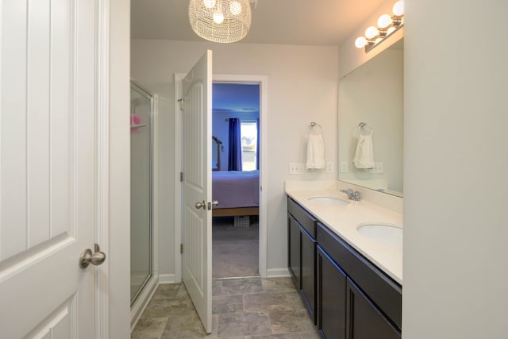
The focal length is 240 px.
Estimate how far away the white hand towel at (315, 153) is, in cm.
239.3
